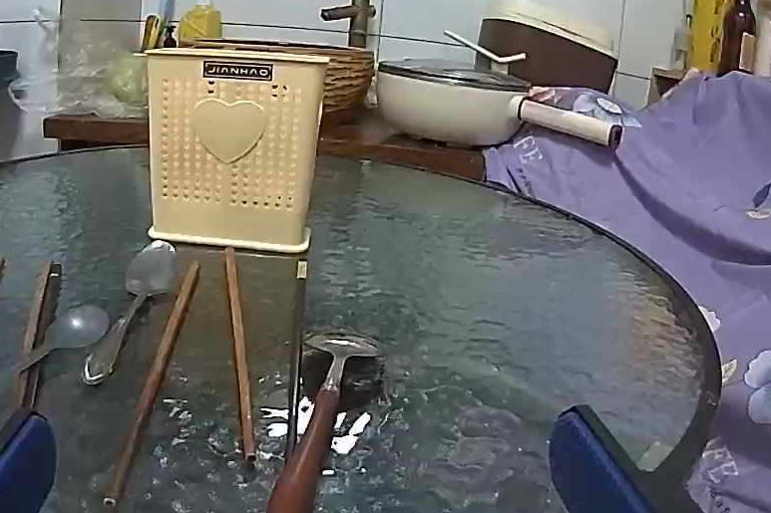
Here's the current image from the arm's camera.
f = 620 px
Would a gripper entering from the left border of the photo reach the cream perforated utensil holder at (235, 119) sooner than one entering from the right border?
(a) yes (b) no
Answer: a
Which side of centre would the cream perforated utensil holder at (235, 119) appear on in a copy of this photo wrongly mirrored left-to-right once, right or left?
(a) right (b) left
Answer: a
